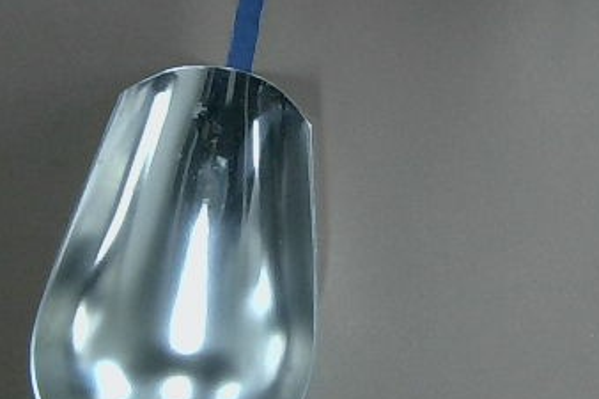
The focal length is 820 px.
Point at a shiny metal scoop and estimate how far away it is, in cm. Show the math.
Position in the image: (176, 330)
Opposite edges: (60, 249), (315, 313)
Size in the image = sqrt((315 - 60)**2 + (313 - 249)**2) = 263 px
Physical size ~ 9.5 cm
Distance = focal length * physical size / size in the image = 820 * 9.5 / 263 = 29.6 cm
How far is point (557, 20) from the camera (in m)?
0.33
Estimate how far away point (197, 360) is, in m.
0.29
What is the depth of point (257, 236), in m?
0.30
